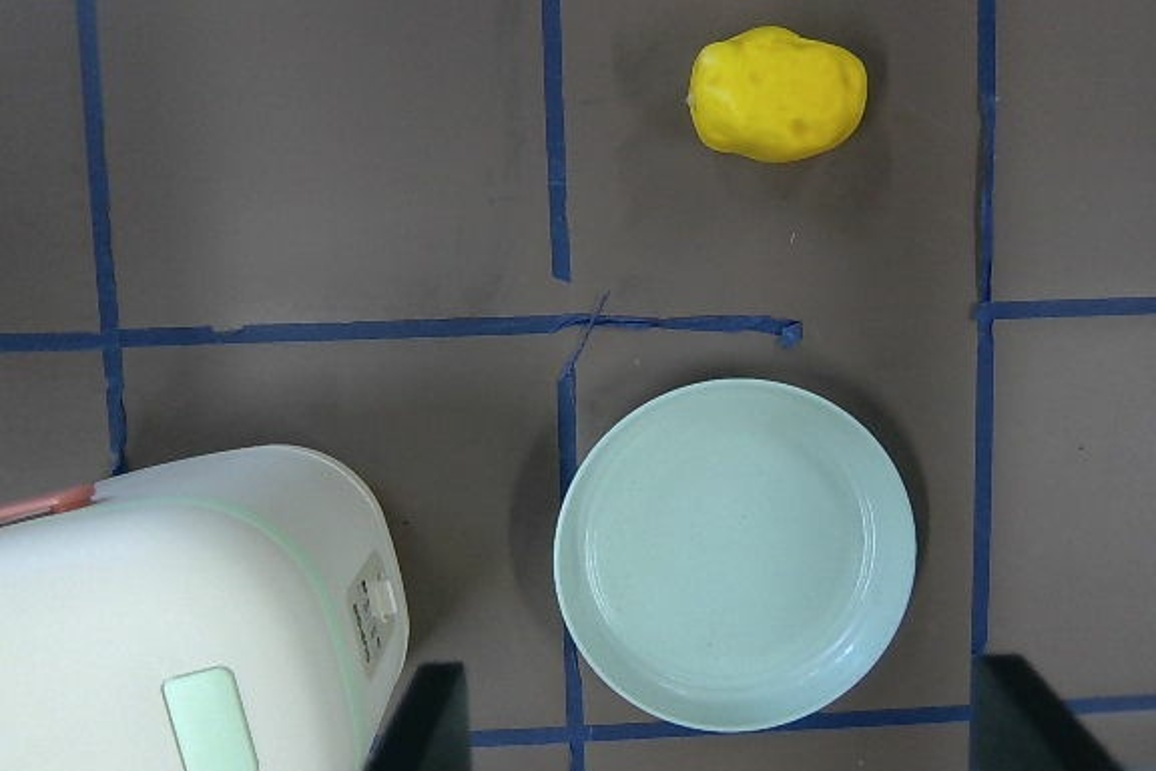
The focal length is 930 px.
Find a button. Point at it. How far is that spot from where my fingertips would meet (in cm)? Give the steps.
Where the fingertips would meet: at (717, 694), depth: about 16.0 cm
Button: at (211, 725), depth: about 33.9 cm
Ahead = object depth - fingertip depth = 33.9 - 16.0 = 17.9 cm
Right of the fingertips: about -17.3 cm
Down from the fingertips: about 7.9 cm
Distance = sqrt(ahead^2 + right^2 + down^2) = sqrt(17.9^2 + (-17.3)^2 + 7.9^2) = 26.1 cm
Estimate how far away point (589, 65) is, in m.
0.497
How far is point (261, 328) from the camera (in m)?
0.504
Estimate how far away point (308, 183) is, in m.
0.497
